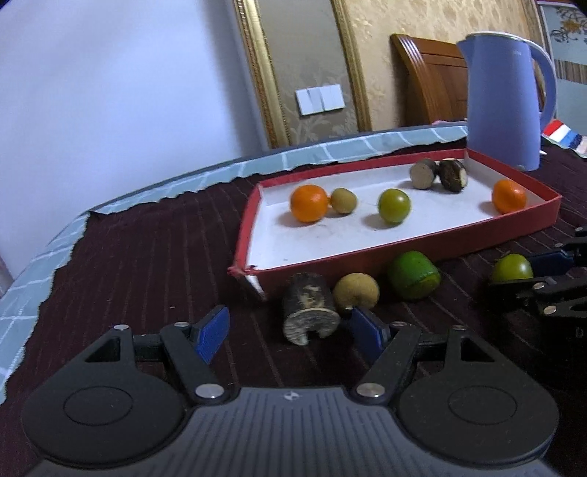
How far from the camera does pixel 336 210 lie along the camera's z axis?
0.291m

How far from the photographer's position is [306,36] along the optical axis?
736 mm

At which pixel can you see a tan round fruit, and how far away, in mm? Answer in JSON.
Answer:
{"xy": [356, 292], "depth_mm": 170}

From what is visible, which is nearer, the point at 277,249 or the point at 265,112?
the point at 277,249

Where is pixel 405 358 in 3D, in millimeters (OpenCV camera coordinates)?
(35, 35, 74)

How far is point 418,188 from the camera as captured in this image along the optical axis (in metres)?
0.310

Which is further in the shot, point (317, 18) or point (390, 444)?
point (317, 18)

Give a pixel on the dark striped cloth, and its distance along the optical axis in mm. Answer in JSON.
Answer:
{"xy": [147, 257], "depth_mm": 312}

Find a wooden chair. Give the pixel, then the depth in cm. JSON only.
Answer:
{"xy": [426, 81], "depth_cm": 87.7}

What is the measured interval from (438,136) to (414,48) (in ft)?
2.237

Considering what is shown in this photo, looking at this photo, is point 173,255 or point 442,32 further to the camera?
point 442,32

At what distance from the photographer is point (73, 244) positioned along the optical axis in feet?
1.378

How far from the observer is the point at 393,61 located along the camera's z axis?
0.913 m

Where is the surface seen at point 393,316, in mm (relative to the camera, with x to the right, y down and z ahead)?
(67, 48, 168)

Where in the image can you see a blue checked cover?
(44,253)

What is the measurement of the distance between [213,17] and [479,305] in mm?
1037

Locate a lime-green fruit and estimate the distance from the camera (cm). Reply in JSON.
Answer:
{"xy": [413, 275], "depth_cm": 16.5}

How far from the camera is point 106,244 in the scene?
38.0 cm

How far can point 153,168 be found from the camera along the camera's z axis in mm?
848

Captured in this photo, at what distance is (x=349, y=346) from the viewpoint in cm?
15.7

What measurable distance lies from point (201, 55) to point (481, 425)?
3.348ft

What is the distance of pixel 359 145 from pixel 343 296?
0.449m
